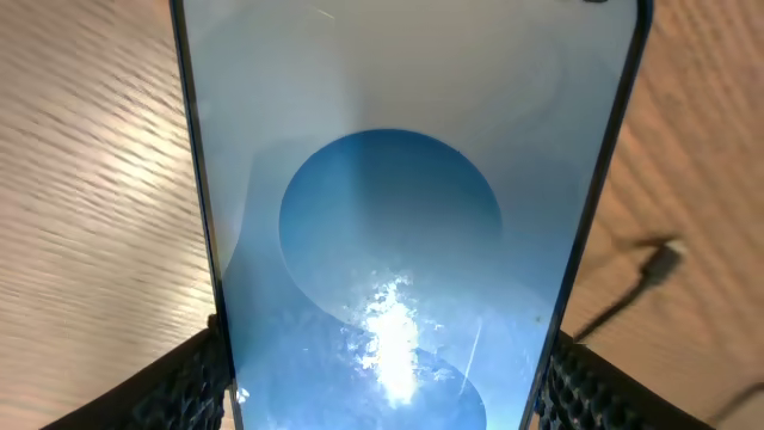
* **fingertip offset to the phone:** right 8 millimeters, up 29 millimeters, back 4 millimeters
